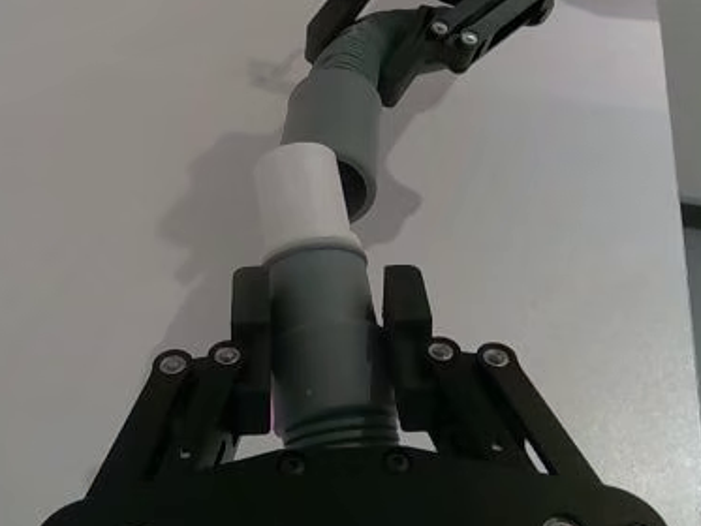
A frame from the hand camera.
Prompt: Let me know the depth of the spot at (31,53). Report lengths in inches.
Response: 15 in

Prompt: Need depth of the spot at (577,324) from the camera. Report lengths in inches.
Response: 12 in

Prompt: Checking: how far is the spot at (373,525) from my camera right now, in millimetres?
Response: 104 mm

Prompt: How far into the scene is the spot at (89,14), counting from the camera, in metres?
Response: 0.41 m

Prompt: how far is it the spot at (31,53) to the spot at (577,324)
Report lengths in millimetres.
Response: 301 mm

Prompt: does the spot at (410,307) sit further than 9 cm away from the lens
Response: yes

